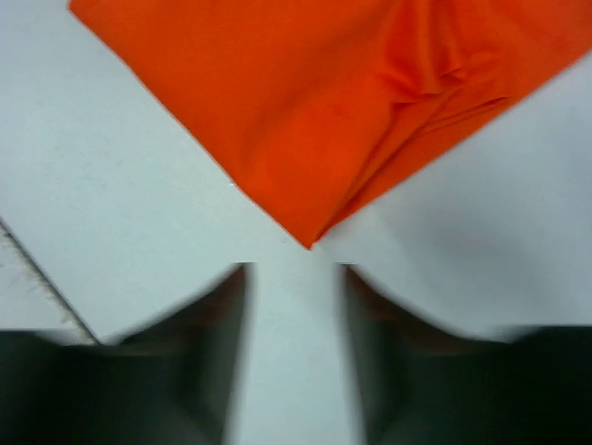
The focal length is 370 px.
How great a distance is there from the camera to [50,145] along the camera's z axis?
29.1 cm

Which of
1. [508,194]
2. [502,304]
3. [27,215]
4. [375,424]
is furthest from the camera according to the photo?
[27,215]

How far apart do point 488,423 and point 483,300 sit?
0.221 m

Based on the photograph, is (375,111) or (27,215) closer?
(375,111)

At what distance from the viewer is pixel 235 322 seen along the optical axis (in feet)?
0.349

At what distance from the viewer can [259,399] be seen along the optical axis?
312 millimetres

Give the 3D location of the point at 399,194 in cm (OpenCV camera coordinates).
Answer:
(6.3, -1.7, 22.7)

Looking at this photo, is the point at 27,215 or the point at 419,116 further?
the point at 27,215

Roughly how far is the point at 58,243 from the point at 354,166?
275mm

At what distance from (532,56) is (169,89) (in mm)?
192

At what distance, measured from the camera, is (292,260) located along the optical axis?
262 millimetres

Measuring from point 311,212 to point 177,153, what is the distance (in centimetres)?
11.3

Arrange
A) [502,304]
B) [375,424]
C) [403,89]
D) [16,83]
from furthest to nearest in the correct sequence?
[16,83]
[502,304]
[403,89]
[375,424]

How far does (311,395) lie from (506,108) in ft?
0.795

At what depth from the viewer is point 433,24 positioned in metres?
0.172

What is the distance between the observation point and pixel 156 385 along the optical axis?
50 millimetres

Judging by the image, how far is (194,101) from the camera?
0.208 m

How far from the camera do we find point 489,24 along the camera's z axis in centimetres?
18.0

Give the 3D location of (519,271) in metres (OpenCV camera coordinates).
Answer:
(0.133, 0.029, 0.220)

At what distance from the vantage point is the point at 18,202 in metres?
0.321

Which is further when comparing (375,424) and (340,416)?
(340,416)

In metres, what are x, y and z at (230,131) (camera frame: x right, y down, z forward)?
(-0.037, -0.051, 0.210)

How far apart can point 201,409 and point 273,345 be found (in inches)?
8.94
